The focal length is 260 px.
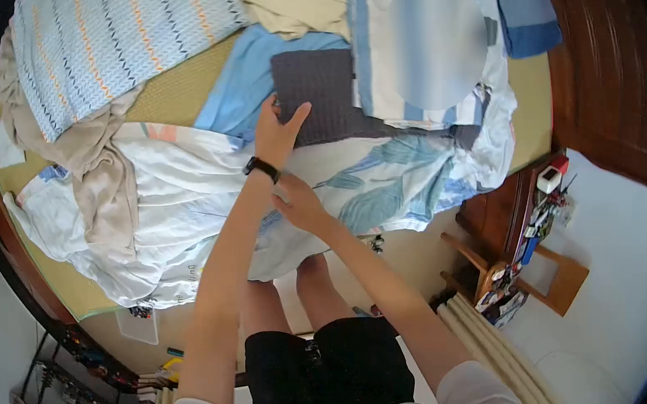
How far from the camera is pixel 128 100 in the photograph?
34.1cm

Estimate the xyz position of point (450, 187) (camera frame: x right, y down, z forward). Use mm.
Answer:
(346, -36, 632)

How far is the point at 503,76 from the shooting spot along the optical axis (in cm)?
52.8

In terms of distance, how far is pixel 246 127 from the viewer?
0.436m

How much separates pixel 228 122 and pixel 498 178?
77.9 centimetres

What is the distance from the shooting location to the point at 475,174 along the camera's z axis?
2.138 ft

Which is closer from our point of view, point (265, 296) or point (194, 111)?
point (194, 111)

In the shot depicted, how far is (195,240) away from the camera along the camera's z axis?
1.547ft

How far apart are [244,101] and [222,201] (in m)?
0.193

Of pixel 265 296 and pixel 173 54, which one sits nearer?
pixel 173 54

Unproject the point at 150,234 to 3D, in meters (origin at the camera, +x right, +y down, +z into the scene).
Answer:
(-0.357, 0.071, 0.439)

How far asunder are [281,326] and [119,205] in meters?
0.455

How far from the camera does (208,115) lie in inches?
16.00

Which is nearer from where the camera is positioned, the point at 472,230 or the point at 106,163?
the point at 106,163

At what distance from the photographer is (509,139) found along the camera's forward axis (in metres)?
0.630

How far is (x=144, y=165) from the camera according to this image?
1.293 feet

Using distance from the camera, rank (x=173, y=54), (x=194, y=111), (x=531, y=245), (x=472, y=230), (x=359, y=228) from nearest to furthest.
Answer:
1. (x=173, y=54)
2. (x=194, y=111)
3. (x=359, y=228)
4. (x=531, y=245)
5. (x=472, y=230)

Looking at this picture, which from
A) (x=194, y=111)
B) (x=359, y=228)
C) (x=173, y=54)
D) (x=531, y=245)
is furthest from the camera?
(x=531, y=245)

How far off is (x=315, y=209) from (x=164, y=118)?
1.107ft

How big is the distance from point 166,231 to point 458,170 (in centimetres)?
71.5

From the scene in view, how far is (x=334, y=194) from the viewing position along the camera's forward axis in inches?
21.68

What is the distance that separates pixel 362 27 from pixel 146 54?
385 mm

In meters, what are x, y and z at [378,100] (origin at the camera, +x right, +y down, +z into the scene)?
(0.100, -0.178, 0.422)
